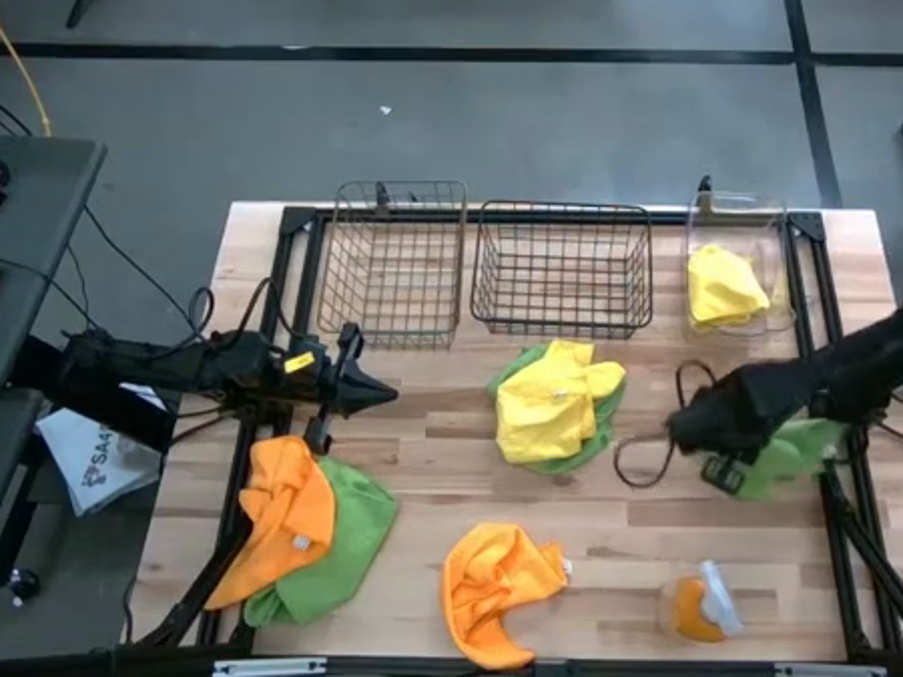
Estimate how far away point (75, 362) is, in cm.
86.9
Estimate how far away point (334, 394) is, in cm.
84.3
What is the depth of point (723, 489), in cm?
87.0
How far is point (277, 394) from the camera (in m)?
0.85
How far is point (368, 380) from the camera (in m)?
0.86
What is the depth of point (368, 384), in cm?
86.2
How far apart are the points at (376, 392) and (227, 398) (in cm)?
22.3
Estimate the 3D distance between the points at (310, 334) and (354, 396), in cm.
10.0
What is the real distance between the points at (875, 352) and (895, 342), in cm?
2.2
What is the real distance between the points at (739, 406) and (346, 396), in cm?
49.7
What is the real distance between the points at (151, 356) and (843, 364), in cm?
87.9
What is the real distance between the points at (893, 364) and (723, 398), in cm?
23.4
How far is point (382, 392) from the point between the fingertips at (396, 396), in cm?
2.0
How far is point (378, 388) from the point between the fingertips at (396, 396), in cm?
2.6
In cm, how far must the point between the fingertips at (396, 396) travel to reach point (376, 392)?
2.7
